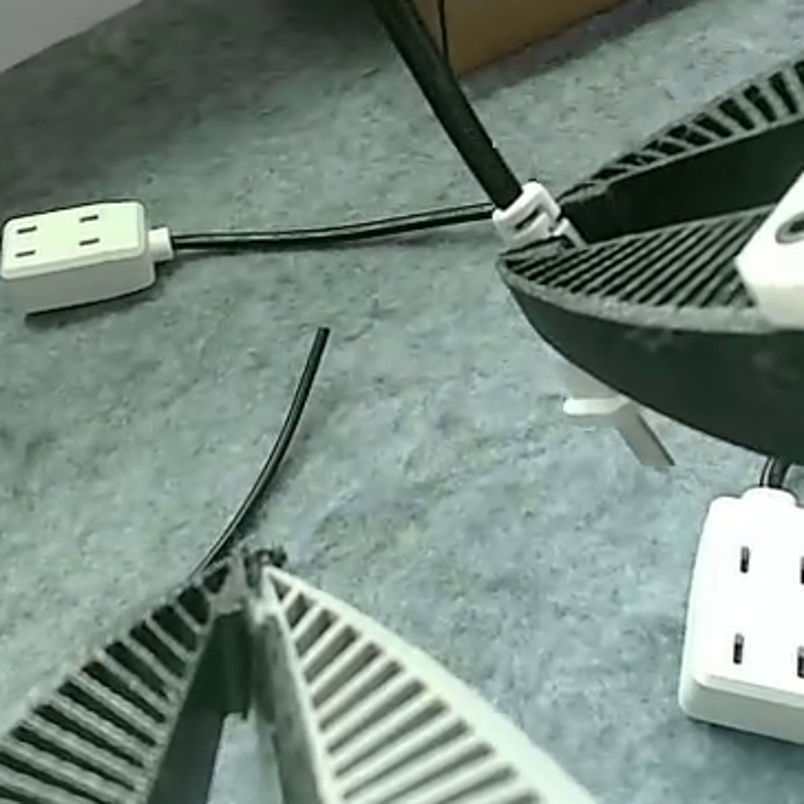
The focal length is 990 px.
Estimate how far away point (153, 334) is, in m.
0.326
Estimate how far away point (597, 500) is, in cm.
25.3
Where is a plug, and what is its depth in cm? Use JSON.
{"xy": [763, 672], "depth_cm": 20.2}
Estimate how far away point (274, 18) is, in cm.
41.6
